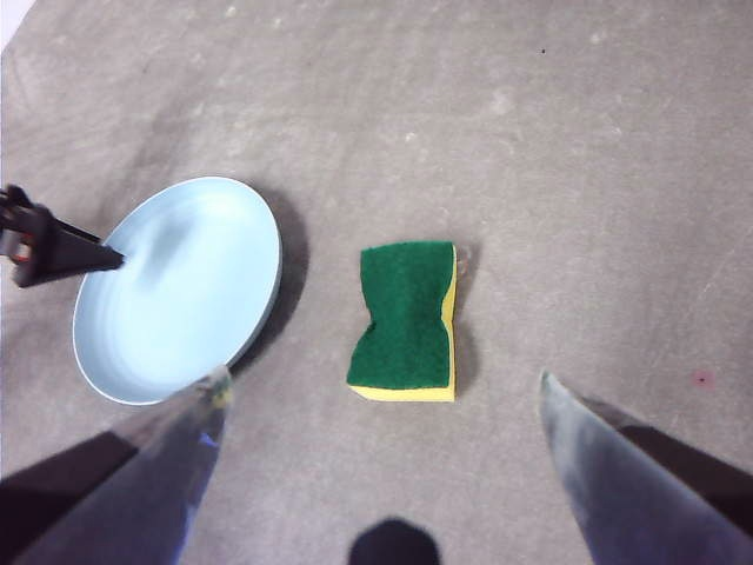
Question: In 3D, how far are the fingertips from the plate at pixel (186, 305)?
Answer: 35.1 cm

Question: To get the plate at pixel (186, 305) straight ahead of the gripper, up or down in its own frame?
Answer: down

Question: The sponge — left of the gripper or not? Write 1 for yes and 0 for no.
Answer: 0

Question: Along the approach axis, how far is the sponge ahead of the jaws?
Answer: 17.1 cm

